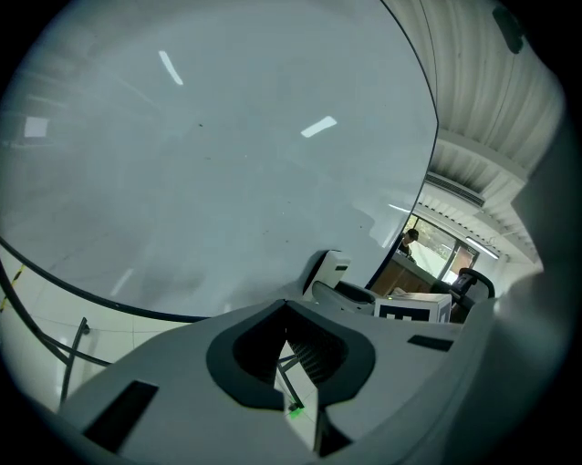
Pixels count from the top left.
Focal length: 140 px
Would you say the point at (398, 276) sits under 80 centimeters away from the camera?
No

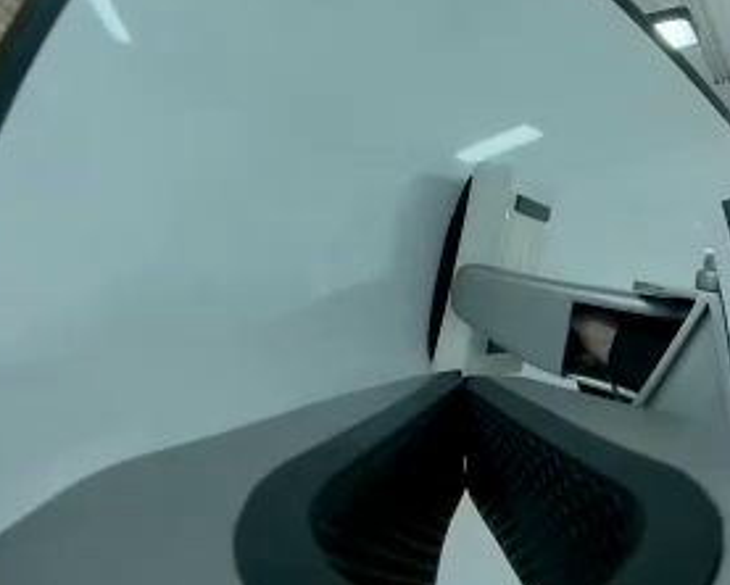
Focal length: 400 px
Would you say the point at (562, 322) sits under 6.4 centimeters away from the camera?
No

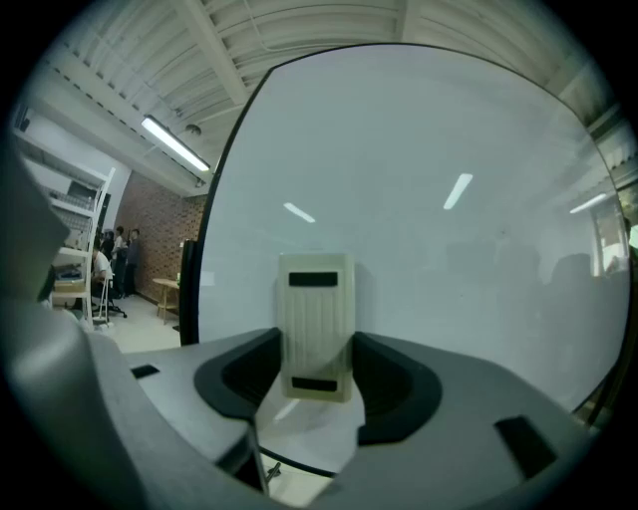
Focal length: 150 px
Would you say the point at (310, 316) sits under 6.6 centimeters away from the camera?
No

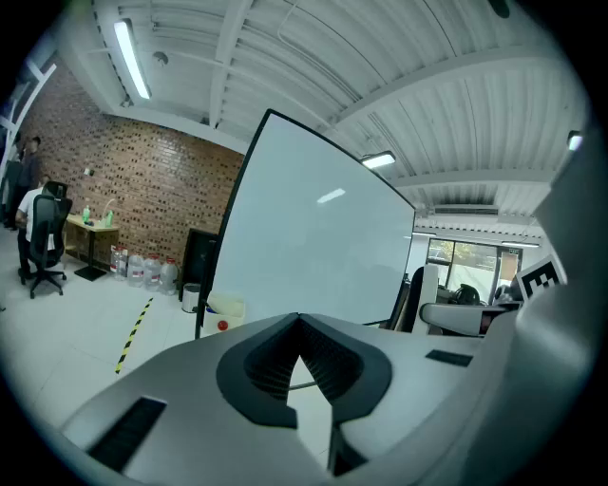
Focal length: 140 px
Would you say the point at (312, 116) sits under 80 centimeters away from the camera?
No

